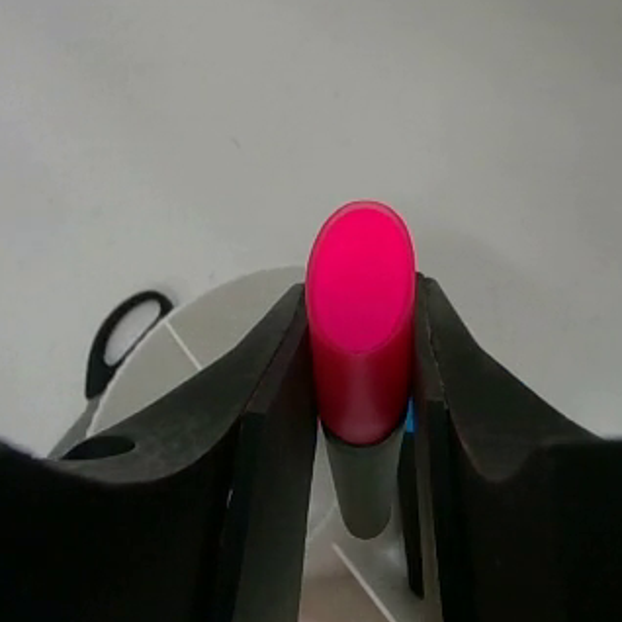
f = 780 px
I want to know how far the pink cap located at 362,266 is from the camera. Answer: The pink cap located at 362,266 has a depth from the camera of 12 cm.
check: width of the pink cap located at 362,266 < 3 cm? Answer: Yes
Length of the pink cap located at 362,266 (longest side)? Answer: The longest measurement of the pink cap located at 362,266 is around 4 cm.
